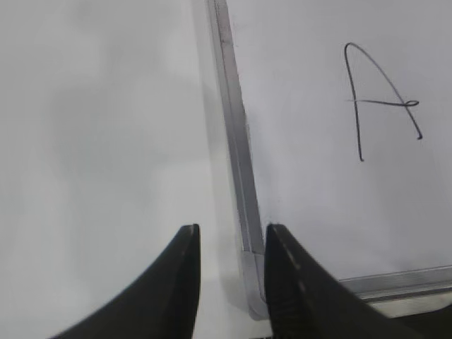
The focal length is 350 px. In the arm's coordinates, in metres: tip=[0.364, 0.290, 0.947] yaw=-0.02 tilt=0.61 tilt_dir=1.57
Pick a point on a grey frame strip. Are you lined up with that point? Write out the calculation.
Grey frame strip: at (408, 284)
Going straight down, the gripper lands at: (231, 250)
Gap right in the image ≈ 0.140 m
Gap up in the image ≈ -0.024 m
Image right, in the arm's axes = (cos(yaw), sin(yaw)) = (cos(-0.02), sin(-0.02)) = (1.000, -0.020)
Image up, in the arm's axes = (-sin(yaw), cos(yaw)) = (0.020, 1.000)
Move = gap right × image right + gap up × image up = 0.140 × (1.000, -0.020) + (-0.024) × (0.020, 1.000) = (0.140, -0.027) m
New position = tip + move = (0.364, 0.290) + (0.140, -0.027) = (0.504, 0.263) m
Length of the move = √(0.140² + (-0.027)²) = 0.143 m
Lined up (within 0.02 m)? 0.143 ≥ 0.02, so no
